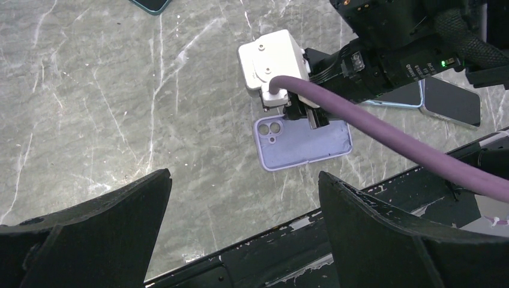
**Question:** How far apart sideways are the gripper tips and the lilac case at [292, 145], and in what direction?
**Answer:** 0.062 meters right, approximately.

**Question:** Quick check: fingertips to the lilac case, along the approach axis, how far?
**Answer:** 0.162 meters or so.

